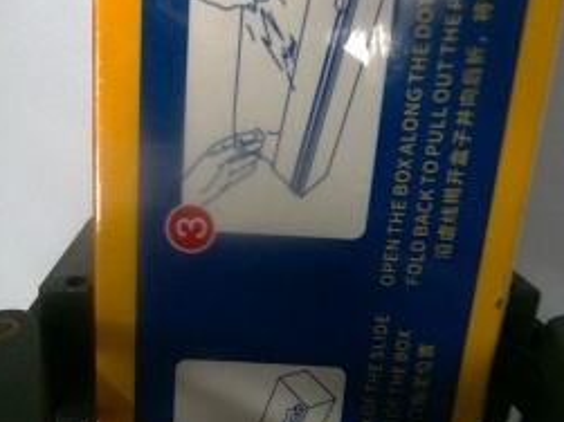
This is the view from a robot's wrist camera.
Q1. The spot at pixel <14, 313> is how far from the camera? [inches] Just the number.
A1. 2.8

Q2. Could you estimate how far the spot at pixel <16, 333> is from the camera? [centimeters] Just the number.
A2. 6.6

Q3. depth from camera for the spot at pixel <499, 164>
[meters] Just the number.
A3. 0.068

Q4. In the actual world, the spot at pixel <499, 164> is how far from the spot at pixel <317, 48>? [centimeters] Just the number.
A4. 2.8

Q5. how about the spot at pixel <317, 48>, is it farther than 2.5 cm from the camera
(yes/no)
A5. Yes

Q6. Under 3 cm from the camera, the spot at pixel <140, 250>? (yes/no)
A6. No

